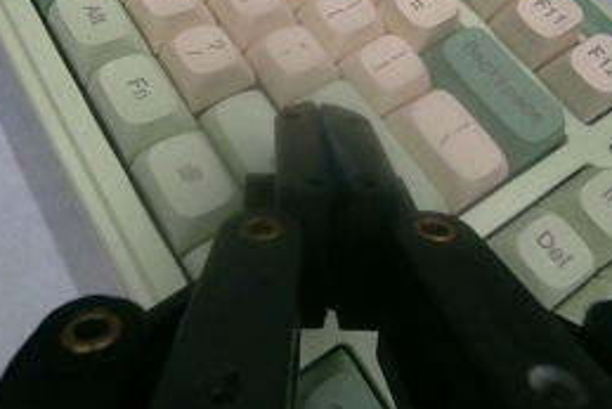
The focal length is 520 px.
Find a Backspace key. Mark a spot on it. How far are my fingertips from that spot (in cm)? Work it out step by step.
Where the fingertips would meet: at (316, 164), depth ≈ 11.2 cm
Backspace key: at (492, 93), depth ≈ 12.1 cm
Ahead = object depth - fingertip depth = 12.1 - 11.2 = 0.9 cm
Right of the fingertips ≈ 4.3 cm
Down from the fingertips ≈ -1.6 cm
Straight-line distance = sqrt(ahead^2 + right^2 + down^2) = sqrt(0.9^2 + 4.3^2 + (-1.6)^2) = 4.7 cm
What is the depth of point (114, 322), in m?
0.060
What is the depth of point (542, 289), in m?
0.104
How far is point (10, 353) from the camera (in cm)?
10.8
